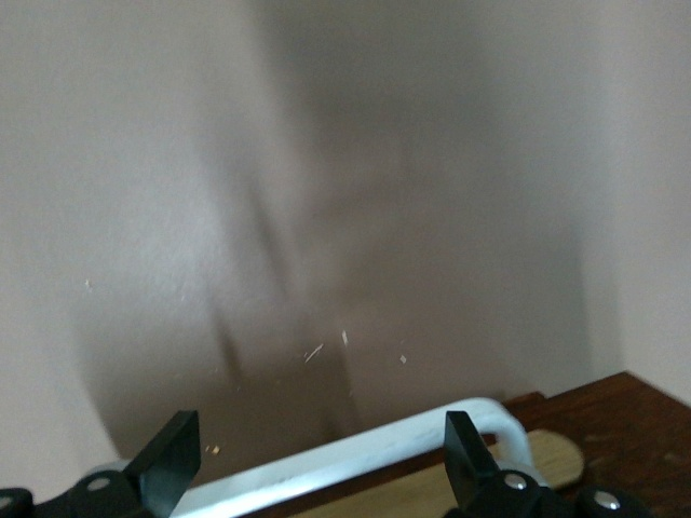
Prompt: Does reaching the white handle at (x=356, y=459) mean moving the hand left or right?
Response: right

